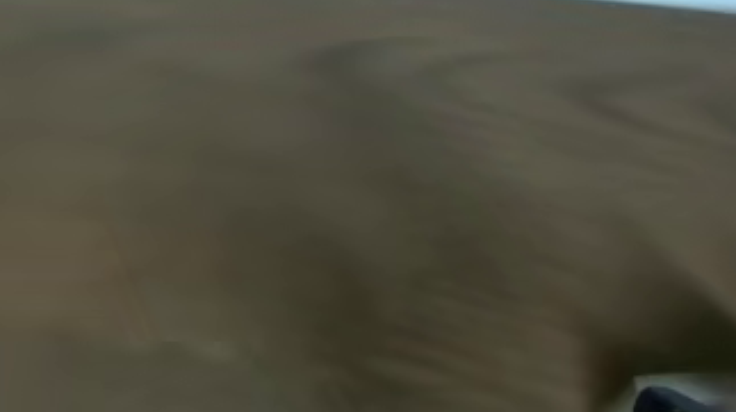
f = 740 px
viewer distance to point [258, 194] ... 52.0 centimeters
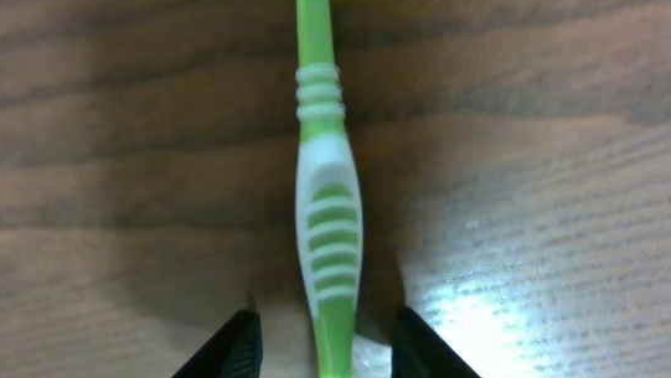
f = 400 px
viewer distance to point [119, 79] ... 8.3 centimeters
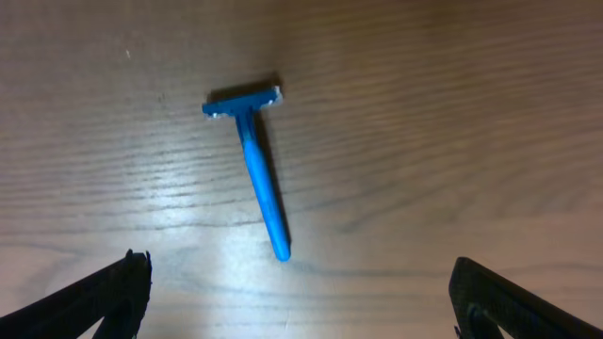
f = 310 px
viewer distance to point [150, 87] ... 16.3 centimeters
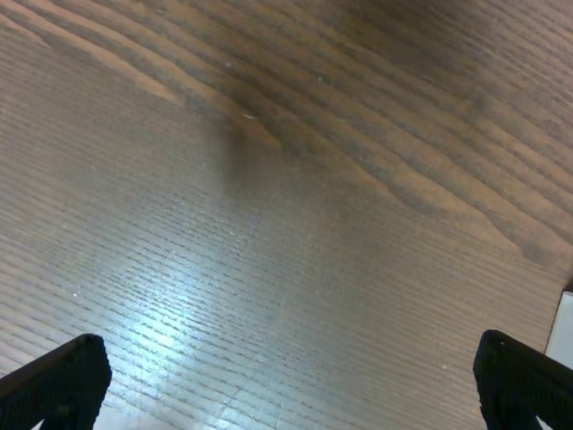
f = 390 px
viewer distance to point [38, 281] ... 21.7 centimeters
